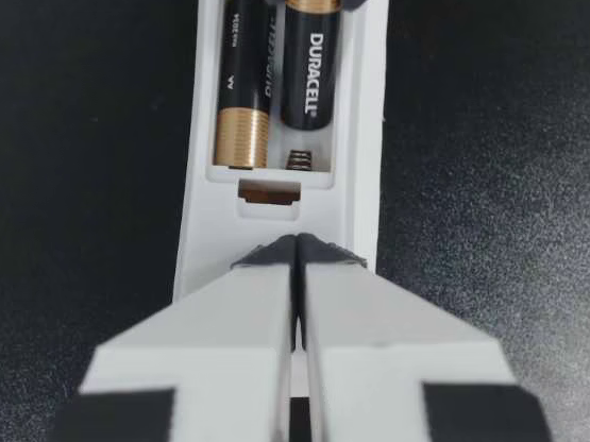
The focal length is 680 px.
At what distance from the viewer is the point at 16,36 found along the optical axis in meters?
0.203

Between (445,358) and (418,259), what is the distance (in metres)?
0.132

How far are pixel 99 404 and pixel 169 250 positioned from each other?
13.7cm

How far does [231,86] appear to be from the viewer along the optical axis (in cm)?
17.6

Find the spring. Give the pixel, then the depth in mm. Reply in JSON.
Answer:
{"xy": [299, 160], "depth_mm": 177}

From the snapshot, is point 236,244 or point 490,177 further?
point 490,177

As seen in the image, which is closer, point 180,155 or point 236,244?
point 236,244

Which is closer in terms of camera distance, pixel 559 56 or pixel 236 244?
pixel 236 244

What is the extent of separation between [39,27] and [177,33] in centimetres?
4.1

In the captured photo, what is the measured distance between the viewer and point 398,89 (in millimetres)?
200

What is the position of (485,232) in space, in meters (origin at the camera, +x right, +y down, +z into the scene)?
(0.055, 0.003, 0.196)

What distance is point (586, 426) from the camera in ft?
0.623

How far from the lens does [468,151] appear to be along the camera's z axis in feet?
0.650

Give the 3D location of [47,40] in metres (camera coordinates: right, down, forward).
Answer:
(-0.074, -0.054, 0.203)

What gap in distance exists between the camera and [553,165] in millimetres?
198

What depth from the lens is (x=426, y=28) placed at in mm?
202

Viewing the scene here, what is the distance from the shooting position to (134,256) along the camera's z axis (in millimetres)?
196

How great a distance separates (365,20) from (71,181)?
0.096 meters
